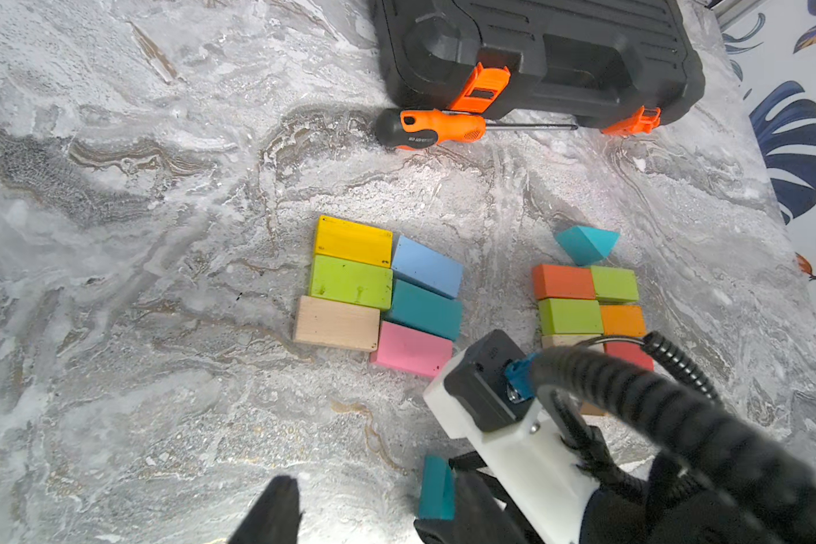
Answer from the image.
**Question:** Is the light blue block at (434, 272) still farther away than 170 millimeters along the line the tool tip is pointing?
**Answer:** yes

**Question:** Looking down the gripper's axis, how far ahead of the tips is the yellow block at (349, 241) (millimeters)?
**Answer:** 209 millimeters

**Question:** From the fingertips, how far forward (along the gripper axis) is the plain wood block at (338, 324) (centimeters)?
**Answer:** 16.8 centimeters

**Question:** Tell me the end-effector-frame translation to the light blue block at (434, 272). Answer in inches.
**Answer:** right 1.8 inches, down 1.9 inches, forward 8.6 inches

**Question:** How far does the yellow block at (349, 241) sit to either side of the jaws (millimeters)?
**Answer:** left 21 millimeters

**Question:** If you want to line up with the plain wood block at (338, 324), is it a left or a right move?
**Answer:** left

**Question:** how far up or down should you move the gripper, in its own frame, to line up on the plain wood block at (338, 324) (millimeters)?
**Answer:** down 62 millimeters

